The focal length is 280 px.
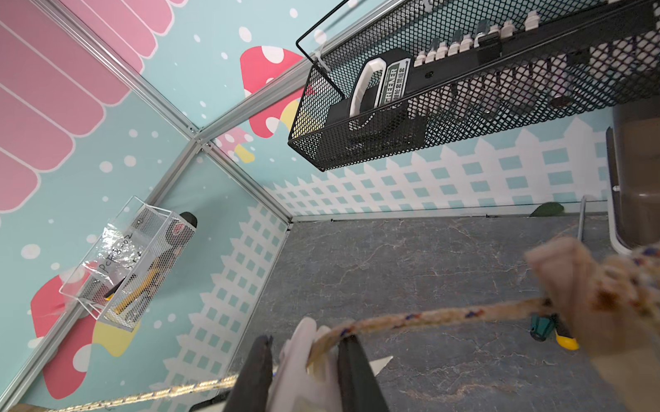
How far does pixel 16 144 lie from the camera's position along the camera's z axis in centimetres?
53.1

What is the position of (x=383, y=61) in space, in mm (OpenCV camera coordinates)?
(71, -187, 392)

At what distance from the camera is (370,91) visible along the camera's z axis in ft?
1.319

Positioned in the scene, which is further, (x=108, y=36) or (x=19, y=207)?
(x=108, y=36)

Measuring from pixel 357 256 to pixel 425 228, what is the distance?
7.19 inches

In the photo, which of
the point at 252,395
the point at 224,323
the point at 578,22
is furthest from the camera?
the point at 224,323

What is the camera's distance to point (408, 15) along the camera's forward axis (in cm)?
36.6

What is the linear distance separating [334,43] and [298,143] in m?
0.165

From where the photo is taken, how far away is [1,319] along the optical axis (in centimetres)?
50.3

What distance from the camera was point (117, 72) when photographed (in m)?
0.670

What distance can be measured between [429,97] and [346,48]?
0.174m

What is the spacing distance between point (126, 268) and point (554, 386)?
0.801 meters

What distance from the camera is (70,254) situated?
1.933ft

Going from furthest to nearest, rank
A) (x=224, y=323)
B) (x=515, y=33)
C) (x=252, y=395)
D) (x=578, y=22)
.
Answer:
(x=224, y=323), (x=515, y=33), (x=578, y=22), (x=252, y=395)

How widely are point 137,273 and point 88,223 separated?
7.84 inches

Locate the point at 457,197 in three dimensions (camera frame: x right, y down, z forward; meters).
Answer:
(0.283, -0.020, 0.671)

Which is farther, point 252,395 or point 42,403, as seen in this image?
point 42,403

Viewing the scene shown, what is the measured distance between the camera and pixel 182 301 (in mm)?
779

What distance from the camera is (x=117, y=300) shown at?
54.0 centimetres

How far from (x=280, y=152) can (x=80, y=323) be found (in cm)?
62.7

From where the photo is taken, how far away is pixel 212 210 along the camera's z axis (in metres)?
0.863

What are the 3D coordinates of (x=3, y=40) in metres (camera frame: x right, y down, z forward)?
(-0.713, -0.336, 0.522)
